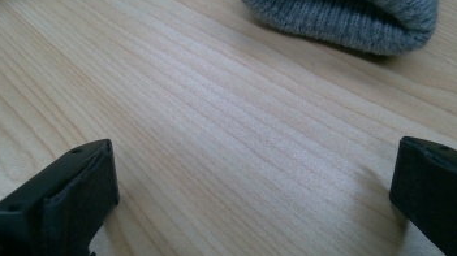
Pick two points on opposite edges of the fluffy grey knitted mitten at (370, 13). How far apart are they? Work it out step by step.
True size ≈ 6.7 cm
Opposite edges: (255, 13), (435, 13)
Size in pixels = 435 − 255 = 180 px
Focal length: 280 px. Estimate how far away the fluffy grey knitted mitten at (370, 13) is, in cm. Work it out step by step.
Depth = focal length × true size ÷ size in pixels = 280 × 6.7 ÷ 180 = 10.4 cm
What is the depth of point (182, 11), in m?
0.138
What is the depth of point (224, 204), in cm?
9.6
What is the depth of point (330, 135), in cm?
10.7
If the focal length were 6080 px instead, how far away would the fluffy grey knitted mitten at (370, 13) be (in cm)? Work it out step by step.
Depth = focal length × true size ÷ size in pixels = 6080 × 6.7 ÷ 180 = 226.3 cm
